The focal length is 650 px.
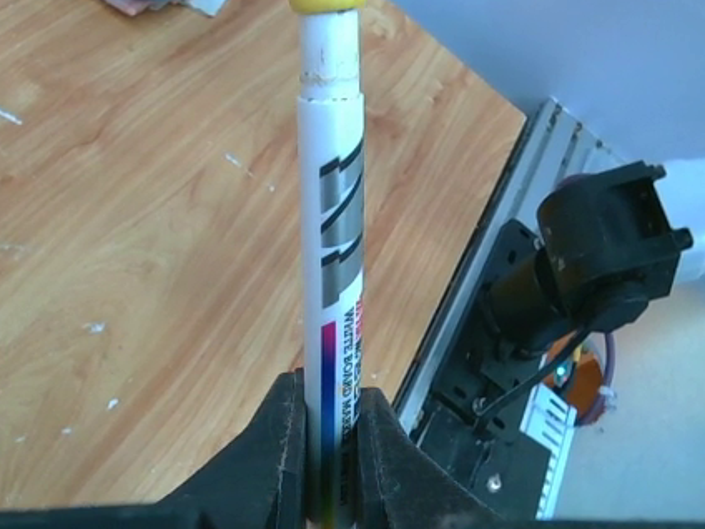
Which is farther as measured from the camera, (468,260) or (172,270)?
(468,260)

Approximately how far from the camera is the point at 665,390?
22.17 inches

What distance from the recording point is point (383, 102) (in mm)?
563

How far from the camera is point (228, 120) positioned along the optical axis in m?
0.465

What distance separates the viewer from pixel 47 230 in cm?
35.7

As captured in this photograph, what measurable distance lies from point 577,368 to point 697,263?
16.7cm

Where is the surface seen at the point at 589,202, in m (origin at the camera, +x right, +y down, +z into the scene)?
(0.141, -0.037, 0.393)

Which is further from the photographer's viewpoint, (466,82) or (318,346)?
(466,82)

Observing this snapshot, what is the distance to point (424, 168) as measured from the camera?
1.797 ft

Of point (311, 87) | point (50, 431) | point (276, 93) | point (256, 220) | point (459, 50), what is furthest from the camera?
point (459, 50)

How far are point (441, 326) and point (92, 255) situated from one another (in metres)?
0.241

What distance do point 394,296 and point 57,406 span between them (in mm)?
235

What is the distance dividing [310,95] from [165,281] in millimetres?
306

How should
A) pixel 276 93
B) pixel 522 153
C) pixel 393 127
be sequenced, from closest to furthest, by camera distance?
pixel 276 93 → pixel 393 127 → pixel 522 153

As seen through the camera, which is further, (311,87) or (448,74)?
(448,74)

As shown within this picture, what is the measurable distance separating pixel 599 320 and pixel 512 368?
0.300ft

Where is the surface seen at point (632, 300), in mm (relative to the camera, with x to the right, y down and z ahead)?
(162, 21, 378)

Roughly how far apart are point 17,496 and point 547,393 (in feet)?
1.197

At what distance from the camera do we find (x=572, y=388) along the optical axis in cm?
50.4

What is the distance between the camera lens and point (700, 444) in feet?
1.803

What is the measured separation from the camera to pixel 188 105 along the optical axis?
0.453 meters

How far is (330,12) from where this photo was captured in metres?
0.087

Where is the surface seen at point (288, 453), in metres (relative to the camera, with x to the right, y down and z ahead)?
(-0.010, 0.029, 0.098)
